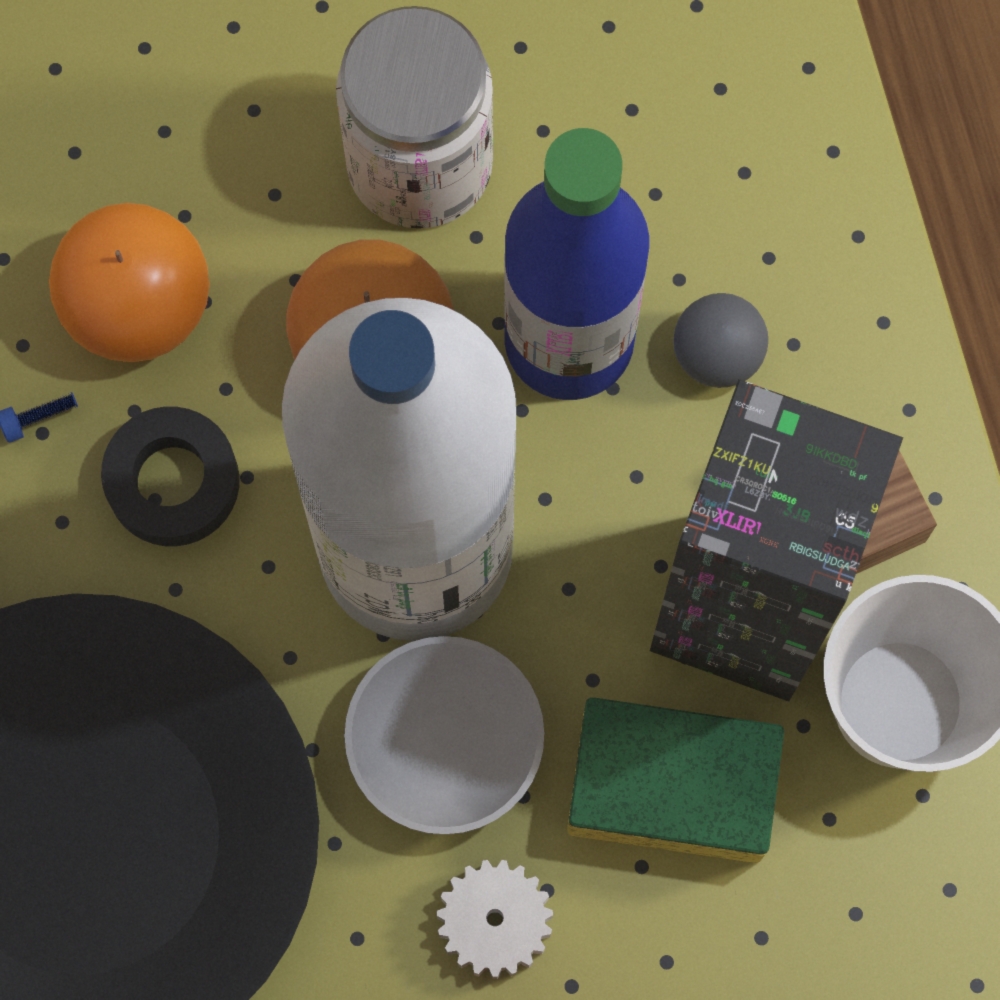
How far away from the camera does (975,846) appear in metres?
1.31

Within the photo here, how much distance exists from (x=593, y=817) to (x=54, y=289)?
0.33 m

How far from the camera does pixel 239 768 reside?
4.277ft

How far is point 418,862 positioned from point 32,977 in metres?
0.17

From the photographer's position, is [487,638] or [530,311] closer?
[530,311]

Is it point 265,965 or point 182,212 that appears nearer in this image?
point 265,965

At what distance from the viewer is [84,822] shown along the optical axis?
4.278 ft

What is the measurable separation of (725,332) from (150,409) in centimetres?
26.0

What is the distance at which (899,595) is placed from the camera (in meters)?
1.27

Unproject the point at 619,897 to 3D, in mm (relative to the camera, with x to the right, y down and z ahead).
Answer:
(52, 175, 1300)

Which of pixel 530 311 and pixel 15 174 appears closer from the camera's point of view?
pixel 530 311

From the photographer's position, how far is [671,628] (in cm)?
126.1

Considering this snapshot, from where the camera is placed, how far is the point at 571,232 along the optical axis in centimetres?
116.8

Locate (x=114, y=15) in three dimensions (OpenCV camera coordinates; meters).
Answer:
(-0.182, -0.229, 1.397)

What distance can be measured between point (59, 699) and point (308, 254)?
23.5 cm

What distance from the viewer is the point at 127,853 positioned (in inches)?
51.21

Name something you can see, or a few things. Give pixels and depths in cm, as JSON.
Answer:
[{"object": "bottle", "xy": [574, 271], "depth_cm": 119.7}, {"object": "sponge", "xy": [676, 780], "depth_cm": 127.4}]

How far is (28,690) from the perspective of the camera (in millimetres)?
1314
